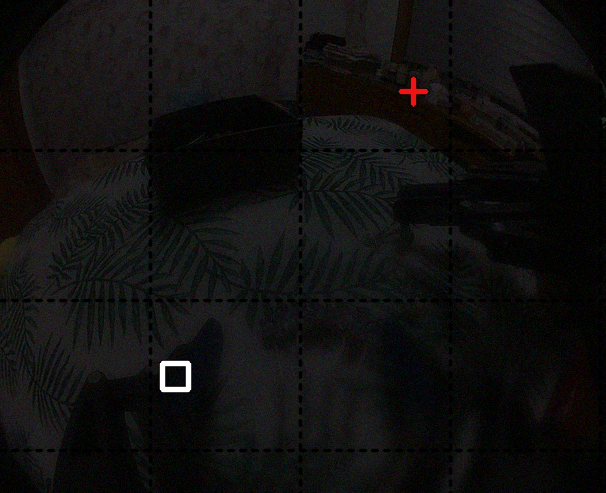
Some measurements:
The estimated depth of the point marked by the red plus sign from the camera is one hundred sixteen centimetres.
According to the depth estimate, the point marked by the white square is seven centimetres from the camera.
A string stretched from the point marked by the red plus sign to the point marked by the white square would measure one hundred eighty centimetres.
